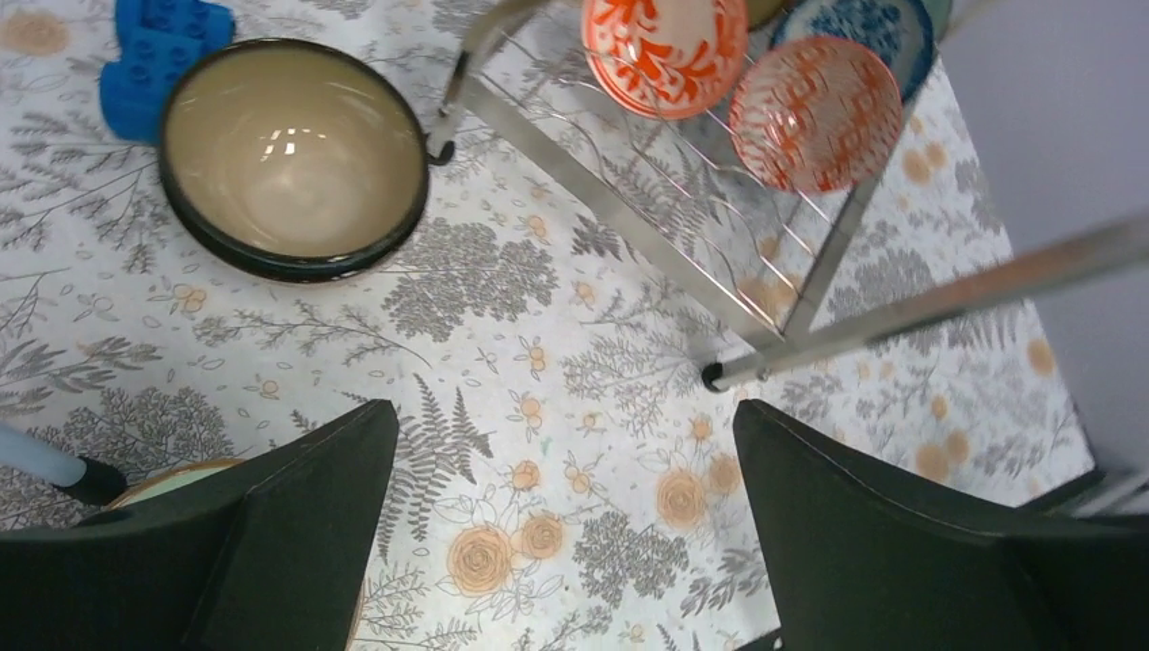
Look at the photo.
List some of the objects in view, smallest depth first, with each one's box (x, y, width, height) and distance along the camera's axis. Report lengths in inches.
- brown bowl: [159, 39, 271, 243]; 13.0 in
- orange patterned bowl: [583, 0, 165, 119]; 17.1 in
- orange patterned bowl: [730, 37, 172, 156]; 17.8 in
- metal dish rack: [427, 0, 722, 391]; 19.4 in

